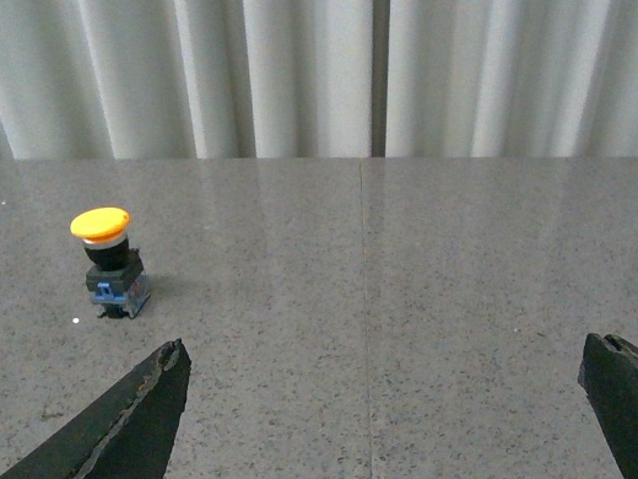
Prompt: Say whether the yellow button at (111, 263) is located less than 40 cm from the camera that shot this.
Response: Yep.

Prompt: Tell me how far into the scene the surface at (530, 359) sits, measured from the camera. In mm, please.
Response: About 319 mm.

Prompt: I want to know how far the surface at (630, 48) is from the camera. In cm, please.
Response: About 60.2 cm.

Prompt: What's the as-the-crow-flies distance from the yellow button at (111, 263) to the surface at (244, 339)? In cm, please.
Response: About 10.8 cm.

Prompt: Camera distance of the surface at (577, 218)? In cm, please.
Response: About 48.9 cm.

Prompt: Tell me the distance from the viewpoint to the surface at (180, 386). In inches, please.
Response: About 3.8 in.

